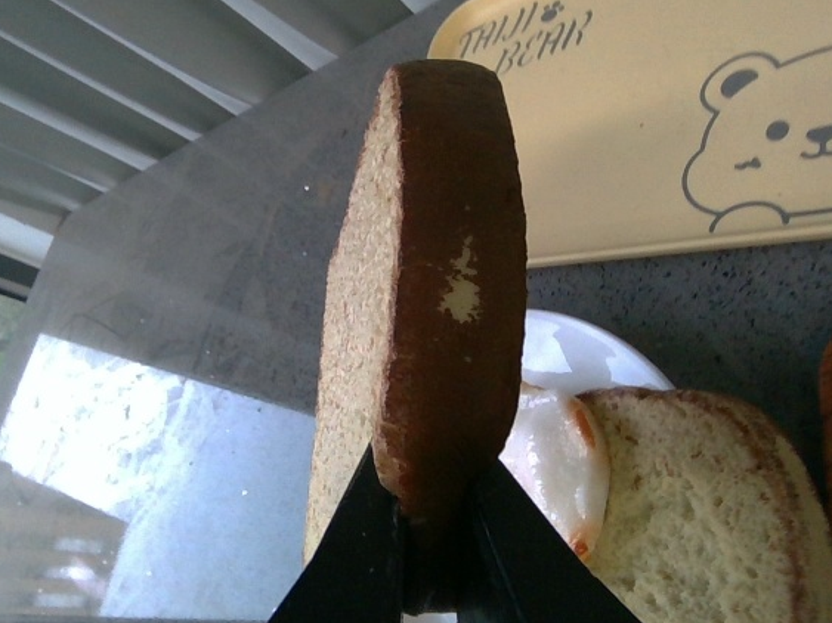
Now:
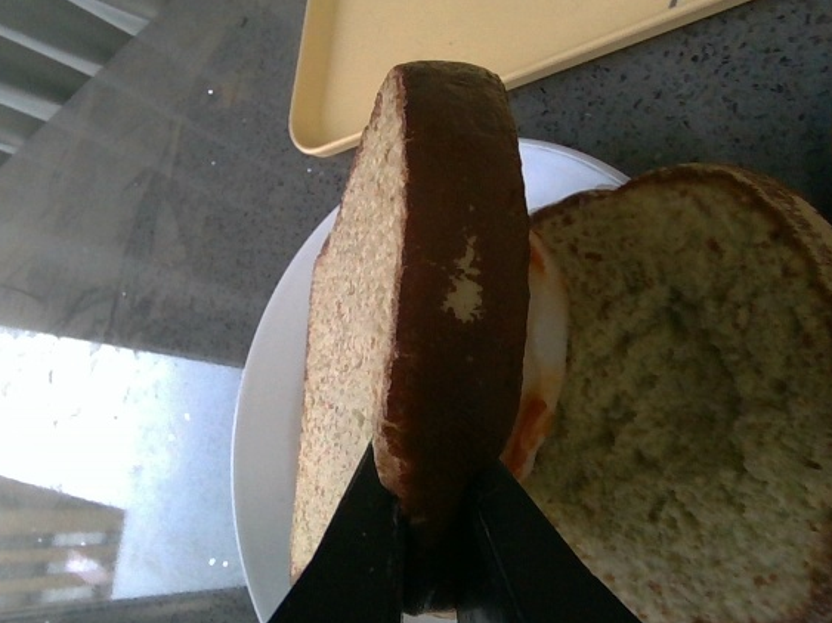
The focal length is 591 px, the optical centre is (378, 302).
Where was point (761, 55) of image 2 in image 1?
[776, 285]
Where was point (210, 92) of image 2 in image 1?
[306, 188]
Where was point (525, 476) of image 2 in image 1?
hidden
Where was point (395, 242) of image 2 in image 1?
moved
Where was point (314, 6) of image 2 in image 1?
hidden
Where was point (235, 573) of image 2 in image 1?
hidden
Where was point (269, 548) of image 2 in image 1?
hidden
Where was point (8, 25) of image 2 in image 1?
[130, 96]
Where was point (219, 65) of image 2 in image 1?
[317, 165]
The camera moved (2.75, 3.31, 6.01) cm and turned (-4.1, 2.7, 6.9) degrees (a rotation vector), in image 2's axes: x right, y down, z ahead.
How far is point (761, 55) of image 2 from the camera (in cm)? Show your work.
In image 1: (776, 285)
Lens distortion: small
Corrected for the turn = (776, 285) rotated by (4.1, -2.7, -6.9) degrees = (732, 199)
Shift in y = 199 − 55 = 144 px
Pixels from centre = 199 − 302 = -103 px
Depth = (focal length × move down − pixels from centre × move ahead) / shift = (591 × 3.31 − (-103) × 6.01) / 144 = (1956.21 − (-619.03)) / 144 = 2575.24 / 144 = 17.9 cm
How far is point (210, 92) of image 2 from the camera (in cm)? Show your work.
In image 1: (306, 188)
Lens distortion: small
Corrected for the turn = (306, 188) rotated by (4.1, -2.7, -6.9) degrees = (260, 154)
Shift in y = 154 − 92 = 62 px
Pixels from centre = 154 − 302 = -148 px
Depth = (focal length × move down − pixels from centre × move ahead) / shift = (591 × 3.31 − (-148) × 6.01) / 62 = (1956.21 − (-889.48)) / 62 = 2845.69 / 62 = 45.9 cm
